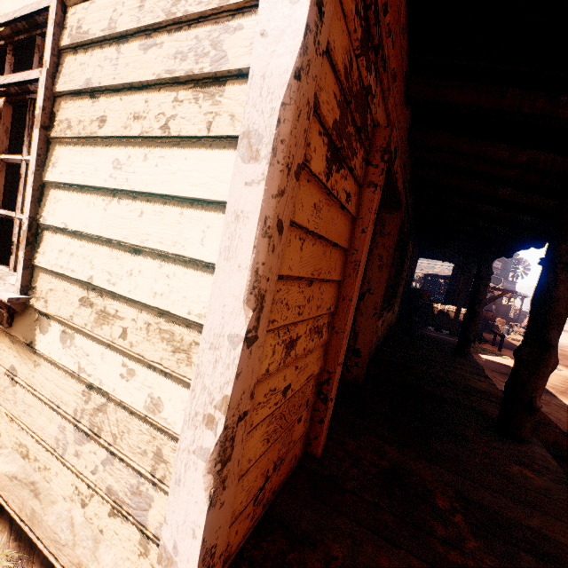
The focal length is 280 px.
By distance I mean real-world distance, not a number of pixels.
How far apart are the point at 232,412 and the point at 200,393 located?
0.13 m

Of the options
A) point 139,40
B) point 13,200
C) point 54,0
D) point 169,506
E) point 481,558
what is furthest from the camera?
point 13,200

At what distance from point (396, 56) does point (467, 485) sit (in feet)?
10.1

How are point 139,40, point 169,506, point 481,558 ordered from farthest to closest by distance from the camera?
point 481,558
point 139,40
point 169,506

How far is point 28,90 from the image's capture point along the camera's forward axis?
154 centimetres

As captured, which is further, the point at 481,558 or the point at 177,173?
the point at 481,558

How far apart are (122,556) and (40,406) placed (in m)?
0.82

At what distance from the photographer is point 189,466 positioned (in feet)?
3.23

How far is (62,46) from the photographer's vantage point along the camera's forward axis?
4.50 feet

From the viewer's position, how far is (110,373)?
3.97ft

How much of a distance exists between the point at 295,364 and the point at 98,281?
1.00 meters

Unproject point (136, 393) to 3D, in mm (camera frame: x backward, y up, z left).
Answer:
(-1136, -438, 591)

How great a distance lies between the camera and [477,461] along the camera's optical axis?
95.0 inches

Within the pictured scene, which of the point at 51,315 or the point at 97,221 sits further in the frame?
the point at 51,315

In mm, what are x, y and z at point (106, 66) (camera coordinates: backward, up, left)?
(-1236, 948, 771)

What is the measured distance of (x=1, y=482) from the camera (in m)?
1.40

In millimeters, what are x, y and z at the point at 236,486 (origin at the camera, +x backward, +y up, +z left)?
(-1095, -782, 183)

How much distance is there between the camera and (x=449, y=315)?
37.6 feet

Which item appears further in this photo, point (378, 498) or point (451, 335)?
point (451, 335)

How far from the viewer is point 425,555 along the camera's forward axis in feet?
4.81

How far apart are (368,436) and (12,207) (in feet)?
34.4

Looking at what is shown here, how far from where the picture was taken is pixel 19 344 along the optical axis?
1.56m

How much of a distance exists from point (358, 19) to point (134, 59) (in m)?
0.97
